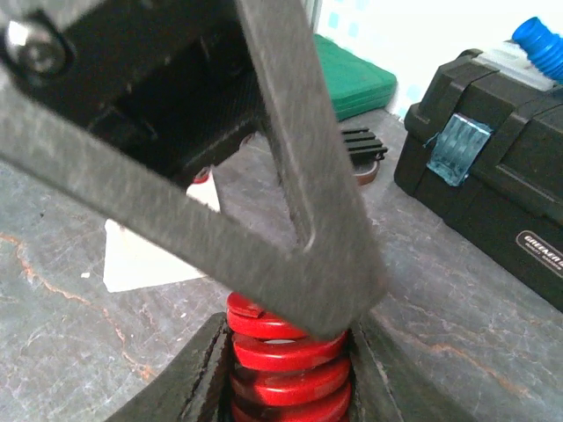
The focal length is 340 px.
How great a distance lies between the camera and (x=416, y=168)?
0.435m

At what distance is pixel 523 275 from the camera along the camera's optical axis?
37.5 cm

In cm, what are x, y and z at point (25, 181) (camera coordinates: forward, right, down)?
(40.7, -30.5, -3.4)

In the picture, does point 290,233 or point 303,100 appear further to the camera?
point 290,233

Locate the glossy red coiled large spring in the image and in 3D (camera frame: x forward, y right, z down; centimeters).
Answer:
(283, 347), at (7.5, 0.1, 3.1)

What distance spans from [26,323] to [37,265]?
6.2cm

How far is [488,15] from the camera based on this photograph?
1.549ft

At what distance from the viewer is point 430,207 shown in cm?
44.7

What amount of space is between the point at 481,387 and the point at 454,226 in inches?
7.55

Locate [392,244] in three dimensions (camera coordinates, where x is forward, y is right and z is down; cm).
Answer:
(40.3, 13.4, 4.2)

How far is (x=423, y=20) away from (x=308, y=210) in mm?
626

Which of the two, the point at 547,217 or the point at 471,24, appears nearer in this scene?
the point at 547,217

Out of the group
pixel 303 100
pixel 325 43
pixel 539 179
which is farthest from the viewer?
pixel 325 43

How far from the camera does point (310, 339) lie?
0.248 feet

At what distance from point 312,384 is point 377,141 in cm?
45.8

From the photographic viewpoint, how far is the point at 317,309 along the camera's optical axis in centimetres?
5.9

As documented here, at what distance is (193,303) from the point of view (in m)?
0.322

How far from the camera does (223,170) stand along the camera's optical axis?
463 millimetres
